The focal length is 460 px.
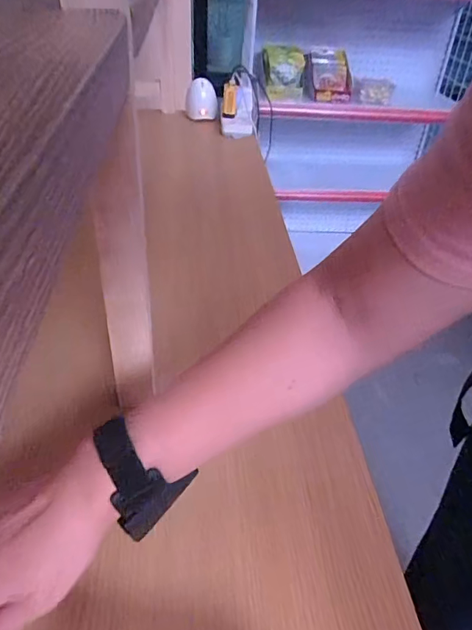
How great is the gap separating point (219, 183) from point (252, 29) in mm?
412

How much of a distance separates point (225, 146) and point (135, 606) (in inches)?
44.69

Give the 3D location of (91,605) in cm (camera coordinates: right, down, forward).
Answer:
(-10.0, 20.1, 32.6)

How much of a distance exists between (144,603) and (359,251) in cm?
29.3

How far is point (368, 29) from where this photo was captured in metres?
1.328

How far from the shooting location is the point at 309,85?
1328 mm

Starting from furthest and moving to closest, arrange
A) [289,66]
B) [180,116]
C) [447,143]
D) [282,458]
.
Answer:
[289,66], [180,116], [282,458], [447,143]

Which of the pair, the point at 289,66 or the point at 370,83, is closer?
the point at 289,66

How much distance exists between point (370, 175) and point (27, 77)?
1584 mm

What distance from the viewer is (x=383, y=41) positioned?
1.369 meters

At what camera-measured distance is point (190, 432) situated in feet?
1.029

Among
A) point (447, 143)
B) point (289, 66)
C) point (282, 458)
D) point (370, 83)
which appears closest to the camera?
point (447, 143)

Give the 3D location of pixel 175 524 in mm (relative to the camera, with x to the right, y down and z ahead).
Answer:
(-48, 167, 375)

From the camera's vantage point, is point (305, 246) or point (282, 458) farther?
point (305, 246)

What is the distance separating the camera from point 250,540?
380 millimetres

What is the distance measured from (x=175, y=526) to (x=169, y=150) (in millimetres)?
993

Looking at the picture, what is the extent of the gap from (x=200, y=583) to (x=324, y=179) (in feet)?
4.794

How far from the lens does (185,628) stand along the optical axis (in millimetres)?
331

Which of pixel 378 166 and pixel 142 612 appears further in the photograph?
pixel 378 166

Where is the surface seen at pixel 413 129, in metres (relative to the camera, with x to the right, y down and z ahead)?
(0.638, -0.666, 1.622)

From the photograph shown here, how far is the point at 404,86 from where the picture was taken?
1.514 m

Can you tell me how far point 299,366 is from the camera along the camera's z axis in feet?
1.048

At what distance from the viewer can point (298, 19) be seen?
1229 mm
